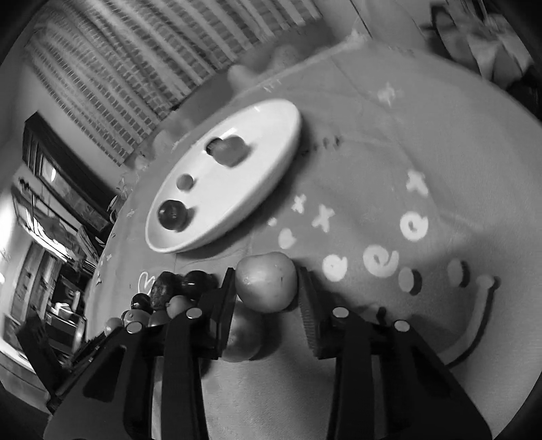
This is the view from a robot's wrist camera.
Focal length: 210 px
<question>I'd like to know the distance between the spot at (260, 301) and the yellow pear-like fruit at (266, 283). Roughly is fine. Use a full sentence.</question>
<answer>As the crow flies, the spot at (260, 301) to the yellow pear-like fruit at (266, 283) is 1 cm.</answer>
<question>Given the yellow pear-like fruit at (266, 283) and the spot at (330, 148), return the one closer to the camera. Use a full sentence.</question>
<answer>The nearer to the camera, of the yellow pear-like fruit at (266, 283) and the spot at (330, 148), is the yellow pear-like fruit at (266, 283).</answer>
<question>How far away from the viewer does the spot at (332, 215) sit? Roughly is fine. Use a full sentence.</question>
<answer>In this image, the depth of the spot at (332, 215) is roughly 14 cm.</answer>
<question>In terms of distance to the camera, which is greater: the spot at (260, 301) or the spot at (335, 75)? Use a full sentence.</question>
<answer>Out of the spot at (260, 301) and the spot at (335, 75), the one further from the camera is the spot at (335, 75).</answer>
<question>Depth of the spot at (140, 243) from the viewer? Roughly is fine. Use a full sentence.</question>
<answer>From where the picture was taken, the spot at (140, 243) is about 34 cm away.</answer>
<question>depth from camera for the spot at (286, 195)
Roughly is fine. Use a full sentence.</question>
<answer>The depth of the spot at (286, 195) is 19 cm.</answer>
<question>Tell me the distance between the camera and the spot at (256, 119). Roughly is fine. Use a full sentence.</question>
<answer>The range from the camera to the spot at (256, 119) is 29 cm.</answer>
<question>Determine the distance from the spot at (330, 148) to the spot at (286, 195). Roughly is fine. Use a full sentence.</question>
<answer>The real-world distance between the spot at (330, 148) and the spot at (286, 195) is approximately 6 cm.</answer>
